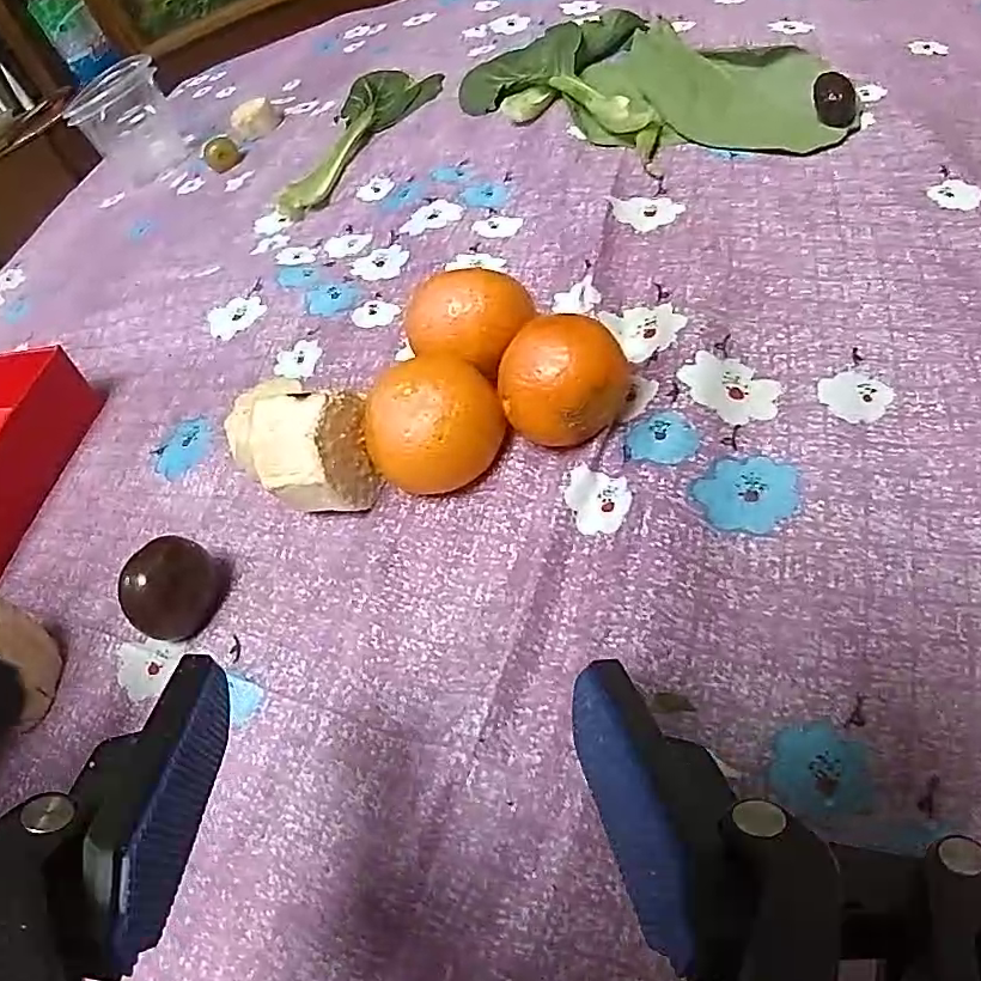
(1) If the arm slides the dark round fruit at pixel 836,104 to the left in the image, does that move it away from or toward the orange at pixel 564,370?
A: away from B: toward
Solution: B
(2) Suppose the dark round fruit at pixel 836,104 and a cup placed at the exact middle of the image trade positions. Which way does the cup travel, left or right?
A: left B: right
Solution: B
